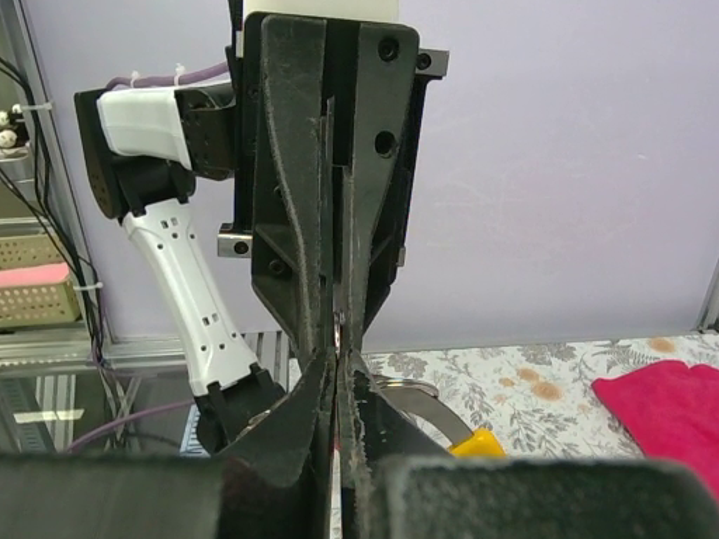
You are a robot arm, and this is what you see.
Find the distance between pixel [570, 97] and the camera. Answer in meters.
It's 0.770 meters away.
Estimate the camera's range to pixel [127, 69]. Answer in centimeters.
Its depth is about 68.7 centimeters.
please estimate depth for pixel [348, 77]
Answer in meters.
0.195 meters from the camera.
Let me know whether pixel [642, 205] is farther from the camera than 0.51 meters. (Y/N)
Y.
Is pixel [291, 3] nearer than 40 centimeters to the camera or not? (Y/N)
Y.
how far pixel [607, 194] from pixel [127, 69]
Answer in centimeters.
Just about 69.6 centimeters.
